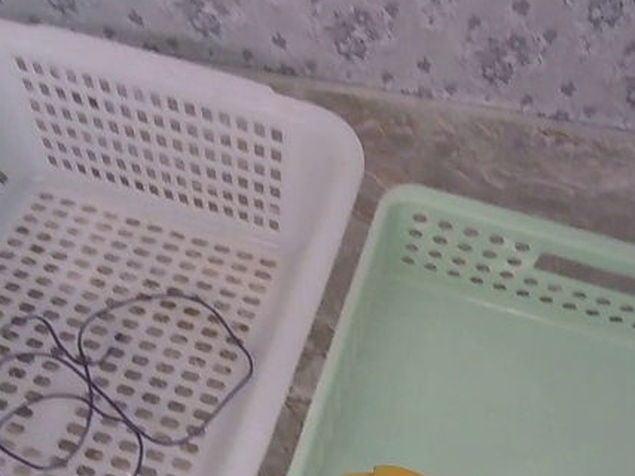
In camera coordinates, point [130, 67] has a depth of 33.1 centimeters.
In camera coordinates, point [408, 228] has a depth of 33.4 centimeters.
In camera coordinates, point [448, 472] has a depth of 31.5 centimeters.
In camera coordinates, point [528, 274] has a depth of 33.2 centimeters.
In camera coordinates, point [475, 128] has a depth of 45.1 centimeters.
